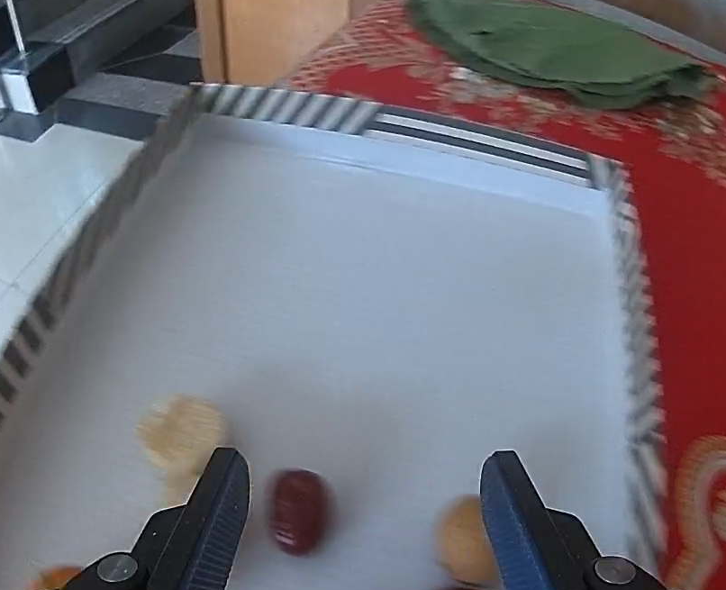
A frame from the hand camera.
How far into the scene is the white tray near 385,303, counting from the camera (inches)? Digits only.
9.0
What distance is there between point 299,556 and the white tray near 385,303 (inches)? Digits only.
4.2
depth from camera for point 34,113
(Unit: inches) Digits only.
63.7
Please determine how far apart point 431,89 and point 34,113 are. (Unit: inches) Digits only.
71.2
